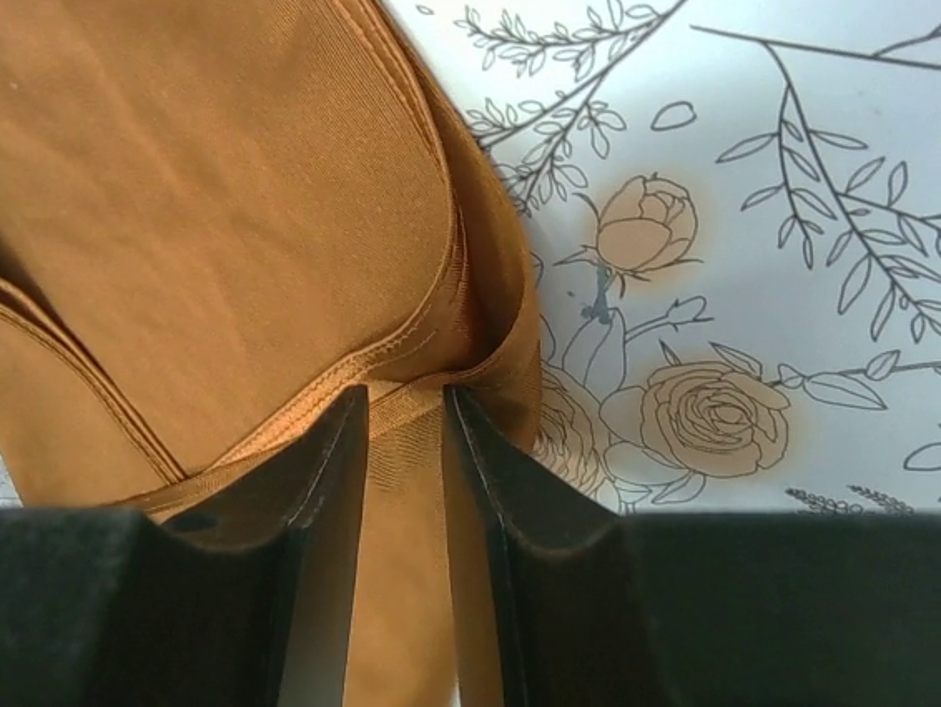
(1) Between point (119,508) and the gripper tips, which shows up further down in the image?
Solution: Point (119,508)
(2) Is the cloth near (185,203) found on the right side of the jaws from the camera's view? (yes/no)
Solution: No
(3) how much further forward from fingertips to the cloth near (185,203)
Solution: 5.0 centimetres
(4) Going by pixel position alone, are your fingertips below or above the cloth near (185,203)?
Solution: Below
